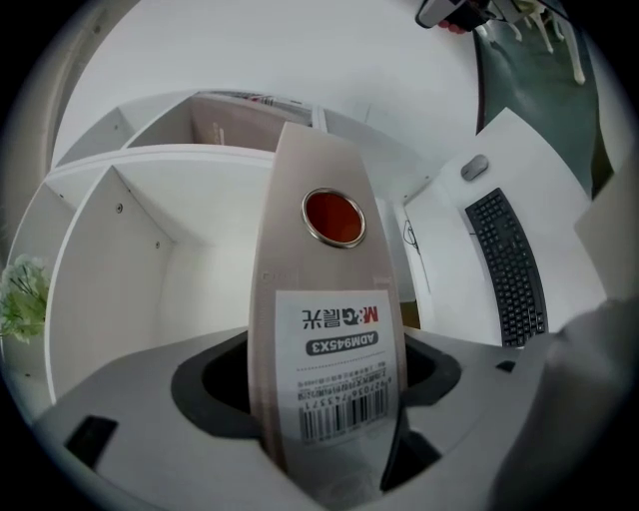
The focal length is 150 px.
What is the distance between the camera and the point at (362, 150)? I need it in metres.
About 0.413 m.
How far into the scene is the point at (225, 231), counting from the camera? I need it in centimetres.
About 26.4 cm.
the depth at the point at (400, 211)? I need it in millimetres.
About 611 mm.
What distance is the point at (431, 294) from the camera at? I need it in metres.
About 0.472 m.
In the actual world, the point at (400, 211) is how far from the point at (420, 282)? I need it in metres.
About 0.321 m.
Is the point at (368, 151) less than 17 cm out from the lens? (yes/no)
No.
